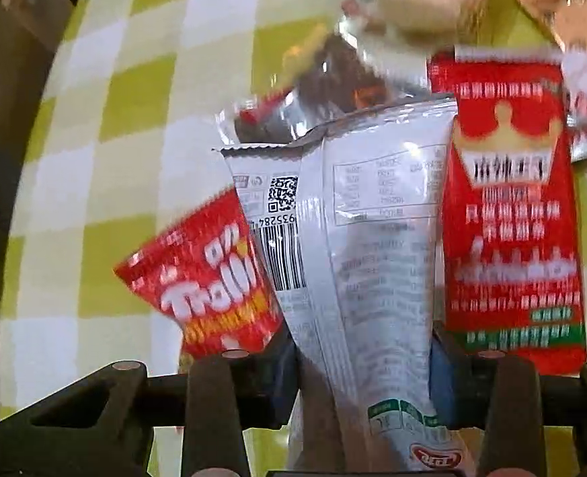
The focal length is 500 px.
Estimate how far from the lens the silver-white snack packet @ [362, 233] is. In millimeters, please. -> The silver-white snack packet @ [362, 233] sits about 126 mm away.
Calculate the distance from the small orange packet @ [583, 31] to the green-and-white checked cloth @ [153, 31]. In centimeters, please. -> roughly 27.5 cm
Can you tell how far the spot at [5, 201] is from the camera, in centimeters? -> Its depth is about 42.8 cm.
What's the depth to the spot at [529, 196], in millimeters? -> Depth: 186 mm.
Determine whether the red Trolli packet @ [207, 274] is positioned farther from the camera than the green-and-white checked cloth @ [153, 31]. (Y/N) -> N
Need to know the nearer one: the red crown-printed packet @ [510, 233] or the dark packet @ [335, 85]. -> It looks like the red crown-printed packet is nearer.
